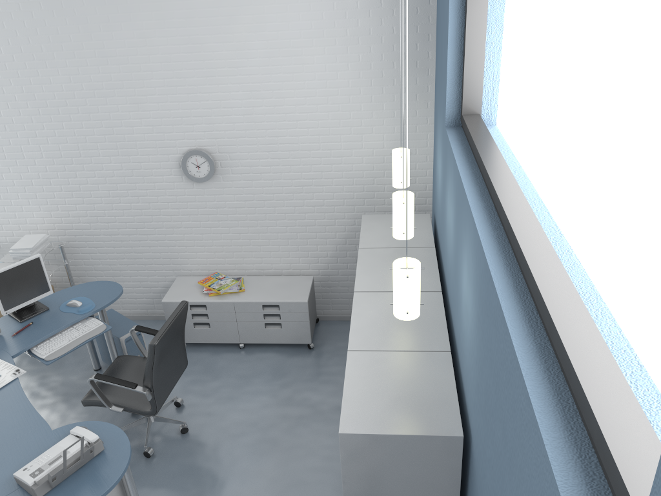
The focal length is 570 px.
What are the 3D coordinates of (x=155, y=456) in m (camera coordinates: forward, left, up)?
(3.89, 1.19, -1.42)

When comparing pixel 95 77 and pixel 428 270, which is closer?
pixel 428 270

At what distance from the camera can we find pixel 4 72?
448cm

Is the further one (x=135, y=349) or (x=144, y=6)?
(x=135, y=349)

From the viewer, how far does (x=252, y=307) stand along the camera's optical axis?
471 centimetres

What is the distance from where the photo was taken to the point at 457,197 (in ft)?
9.27

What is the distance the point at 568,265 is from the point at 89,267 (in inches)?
177

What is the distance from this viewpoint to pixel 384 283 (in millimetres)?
3515

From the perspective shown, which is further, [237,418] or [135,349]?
[135,349]

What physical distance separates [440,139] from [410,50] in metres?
0.80

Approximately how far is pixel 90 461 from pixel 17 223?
3.01 meters

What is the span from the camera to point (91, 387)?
11.9ft

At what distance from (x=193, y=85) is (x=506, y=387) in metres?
3.56

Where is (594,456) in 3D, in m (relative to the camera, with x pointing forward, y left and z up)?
(1.18, -0.54, -0.43)

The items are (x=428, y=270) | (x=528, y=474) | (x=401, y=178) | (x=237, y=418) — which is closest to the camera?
(x=528, y=474)

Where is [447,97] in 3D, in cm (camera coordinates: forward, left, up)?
(335, -69, 88)

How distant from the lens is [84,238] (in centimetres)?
510

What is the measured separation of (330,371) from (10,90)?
338 cm

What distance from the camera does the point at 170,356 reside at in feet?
12.5

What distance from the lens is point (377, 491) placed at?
2.57 meters

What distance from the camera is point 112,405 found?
374 cm

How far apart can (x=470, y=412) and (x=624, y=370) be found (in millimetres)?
1096

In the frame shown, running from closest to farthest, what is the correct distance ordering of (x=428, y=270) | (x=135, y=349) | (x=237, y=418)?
(x=428, y=270), (x=237, y=418), (x=135, y=349)
